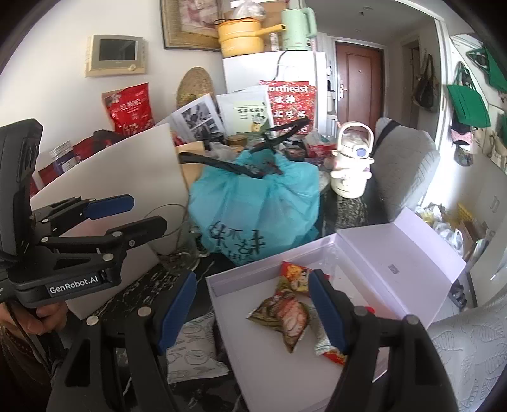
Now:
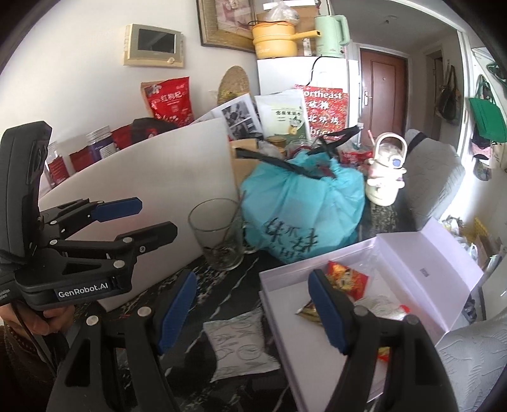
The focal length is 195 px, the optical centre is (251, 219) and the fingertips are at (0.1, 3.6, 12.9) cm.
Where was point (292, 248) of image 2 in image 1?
[238, 251]
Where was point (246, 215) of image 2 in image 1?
[193, 220]
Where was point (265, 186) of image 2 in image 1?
[208, 189]
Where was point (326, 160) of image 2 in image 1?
[272, 156]
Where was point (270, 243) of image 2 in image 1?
[216, 247]
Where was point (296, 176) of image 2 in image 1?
[236, 176]
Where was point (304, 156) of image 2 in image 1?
[247, 155]
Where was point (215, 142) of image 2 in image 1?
[162, 148]
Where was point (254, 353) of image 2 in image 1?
[200, 358]
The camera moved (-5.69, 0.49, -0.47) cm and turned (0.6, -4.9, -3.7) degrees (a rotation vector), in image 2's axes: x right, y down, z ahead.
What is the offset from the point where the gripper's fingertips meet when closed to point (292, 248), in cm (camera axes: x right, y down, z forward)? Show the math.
Same point in image 1: (238, 251)
Lens distortion: small
Without the rotation = (238, 251) rotated by (-0.6, 4.9, 3.7) degrees = (253, 253)
Parallax in x = 253 - 292 = -39 px
Pixels from centre = 253 - 251 = 2 px
Depth = (focal length * move right - pixels from centre * move ahead) / parallax = (195 * (-5.69) - 2 * (-0.47)) / (-39) = (-1109.55 - (-0.94)) / (-39) = -1108.61 / (-39) = 28.4 cm
Right of the camera ≈ 6.2 cm
Down from the camera ≈ 4.3 cm
Offset = (right, down, depth) - fingertips = (6.2, 4.3, 28.4) - (0.1, 3.6, 12.9) = (6.1, 0.7, 15.5) cm
Between the fingers? no
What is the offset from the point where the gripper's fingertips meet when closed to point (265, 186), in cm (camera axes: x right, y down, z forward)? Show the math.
Same point in image 1: (208, 189)
Lens distortion: small
Without the rotation = (208, 189) rotated by (-0.6, 4.9, 3.7) degrees = (227, 189)
Parallax in x = 227 - 265 = -38 px
Pixels from centre = 227 - 251 = -24 px
Depth = (focal length * move right - pixels from centre * move ahead) / parallax = (195 * (-5.69) - (-24) * (-0.47)) / (-38) = (-1109.55 - 11.28) / (-38) = -1120.83 / (-38) = 29.5 cm
Right of the camera = (x - centre x) * depth / focal length = (265 - 251) * 29.5 / 195 = 2.1 cm
Down from the camera = (y - centre y) * depth / focal length = (186 - 219) * 29.5 / 195 = -5.0 cm
Offset = (right, down, depth) - fingertips = (2.1, -5.0, 29.5) - (0.1, 3.6, 12.9) = (2.0, -8.6, 16.6) cm
Between the fingers? no
